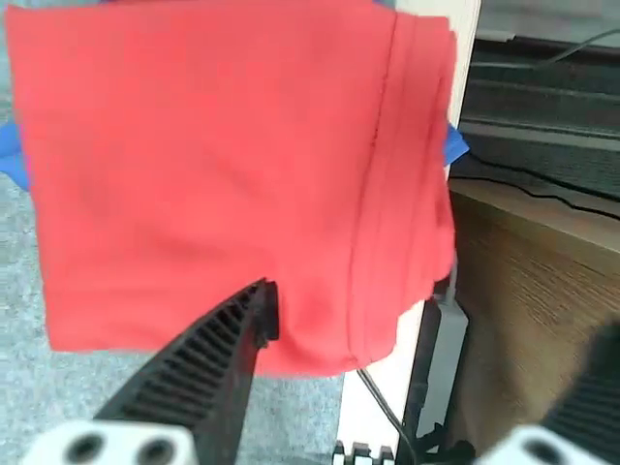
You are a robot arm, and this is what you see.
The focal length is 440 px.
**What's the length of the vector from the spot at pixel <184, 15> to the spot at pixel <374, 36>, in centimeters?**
8.5

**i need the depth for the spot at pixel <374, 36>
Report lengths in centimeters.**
19.7

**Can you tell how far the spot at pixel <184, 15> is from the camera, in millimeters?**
197

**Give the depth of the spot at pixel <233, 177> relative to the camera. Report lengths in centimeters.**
20.3

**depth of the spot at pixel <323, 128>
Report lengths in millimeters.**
200

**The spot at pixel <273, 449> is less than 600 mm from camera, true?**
yes

